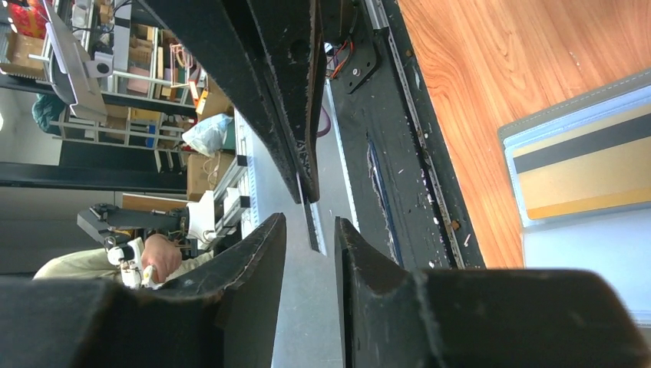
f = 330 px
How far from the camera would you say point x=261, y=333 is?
9.4 cm
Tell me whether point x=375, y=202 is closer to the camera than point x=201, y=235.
Yes
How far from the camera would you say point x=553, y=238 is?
22.0 cm
